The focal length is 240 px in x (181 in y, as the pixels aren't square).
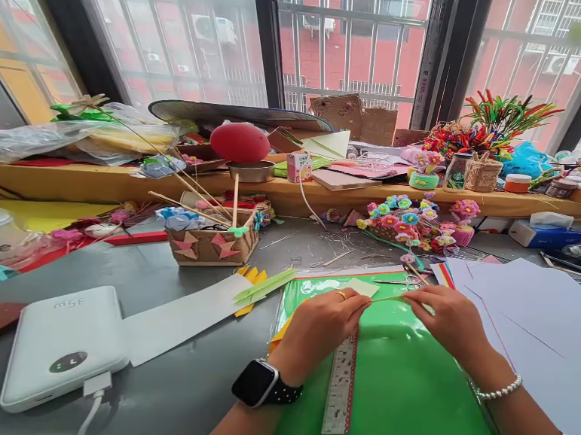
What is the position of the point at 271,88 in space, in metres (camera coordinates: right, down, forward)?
(-0.075, -0.706, 1.047)

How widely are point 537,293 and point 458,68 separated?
3.608ft

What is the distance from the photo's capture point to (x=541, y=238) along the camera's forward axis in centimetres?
41.1

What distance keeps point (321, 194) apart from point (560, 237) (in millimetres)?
608

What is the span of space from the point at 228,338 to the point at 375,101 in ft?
3.990

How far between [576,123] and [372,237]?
1229mm

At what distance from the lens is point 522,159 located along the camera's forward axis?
0.514 m

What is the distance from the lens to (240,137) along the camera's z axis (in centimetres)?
58.5

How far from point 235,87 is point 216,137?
809 millimetres

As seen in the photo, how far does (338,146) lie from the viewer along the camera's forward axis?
857mm

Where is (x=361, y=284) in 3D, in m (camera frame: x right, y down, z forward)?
(0.114, 0.149, 0.392)

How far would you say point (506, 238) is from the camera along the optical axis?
49.6 cm

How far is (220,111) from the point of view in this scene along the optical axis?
0.912 metres

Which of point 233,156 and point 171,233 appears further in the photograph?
point 233,156

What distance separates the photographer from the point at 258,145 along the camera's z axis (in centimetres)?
59.7

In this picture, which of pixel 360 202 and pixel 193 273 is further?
pixel 360 202

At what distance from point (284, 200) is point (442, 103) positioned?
886mm

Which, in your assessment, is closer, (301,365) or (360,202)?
(301,365)

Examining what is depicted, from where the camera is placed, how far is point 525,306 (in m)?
0.287

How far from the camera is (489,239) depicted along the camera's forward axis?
0.503m

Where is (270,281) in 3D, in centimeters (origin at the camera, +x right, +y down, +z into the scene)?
(-2.4, 12.9, 41.4)
